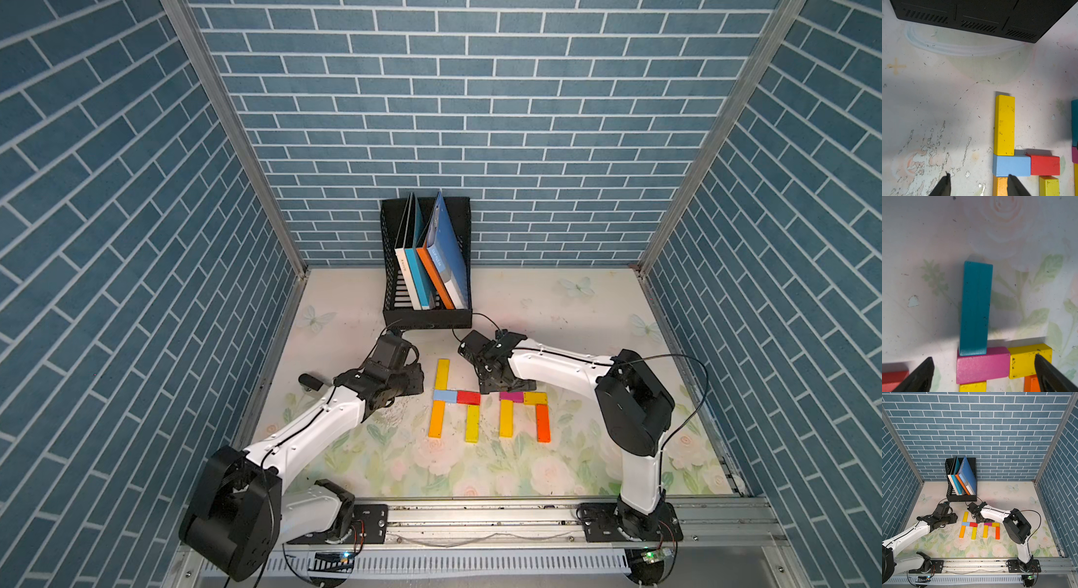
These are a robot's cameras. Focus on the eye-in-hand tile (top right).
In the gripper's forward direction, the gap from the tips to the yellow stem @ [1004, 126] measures 0.092 m.
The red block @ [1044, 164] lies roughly 0.153 m from the fingertips.
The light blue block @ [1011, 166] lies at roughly 0.180 m from the camera.
